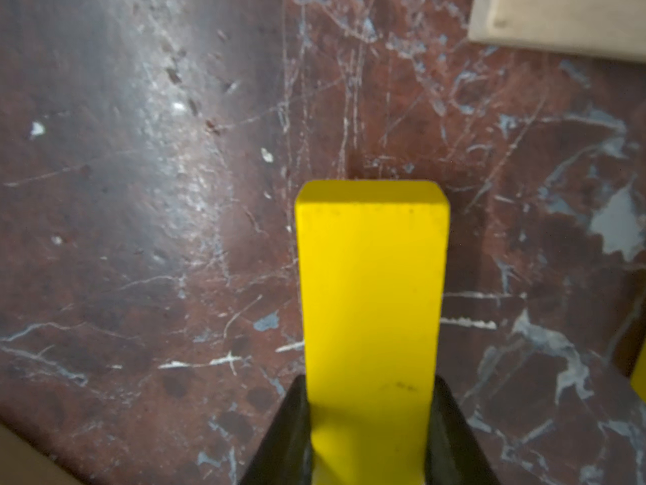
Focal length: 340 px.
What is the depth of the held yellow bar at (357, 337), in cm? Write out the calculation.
Actual size ≈ 2.8 cm
Edge pixels: (304, 337), (437, 337)
Apparent size = 437 − 304 = 133 px
Depth = focal length × actual size ÷ apparent size = 340 × 2.8 ÷ 133 = 7.2 cm
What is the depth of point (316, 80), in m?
0.08
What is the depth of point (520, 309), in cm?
10.5
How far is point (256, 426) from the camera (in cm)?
12.0
